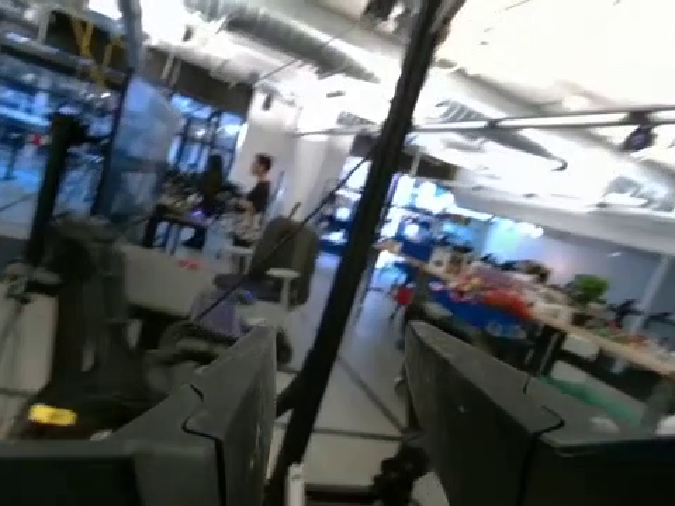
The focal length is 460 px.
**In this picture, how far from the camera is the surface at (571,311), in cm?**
373.3 centimeters

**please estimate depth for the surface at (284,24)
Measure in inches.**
157.7 inches

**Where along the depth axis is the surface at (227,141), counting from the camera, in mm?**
4914 millimeters

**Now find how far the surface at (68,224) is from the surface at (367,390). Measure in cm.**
316.9 centimeters

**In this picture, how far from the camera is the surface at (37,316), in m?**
2.884 meters

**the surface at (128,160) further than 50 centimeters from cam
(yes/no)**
yes

